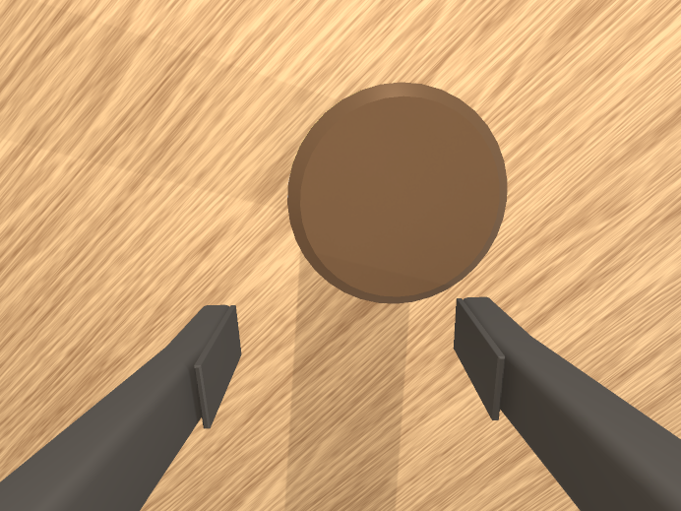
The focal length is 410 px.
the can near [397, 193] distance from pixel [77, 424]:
0.091 m.
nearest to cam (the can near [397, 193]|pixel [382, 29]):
The can near [397, 193].
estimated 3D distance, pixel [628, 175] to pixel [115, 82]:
0.295 m.
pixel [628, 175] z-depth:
0.242 m.
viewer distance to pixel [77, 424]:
0.073 m.
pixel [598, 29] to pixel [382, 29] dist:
0.117 m.
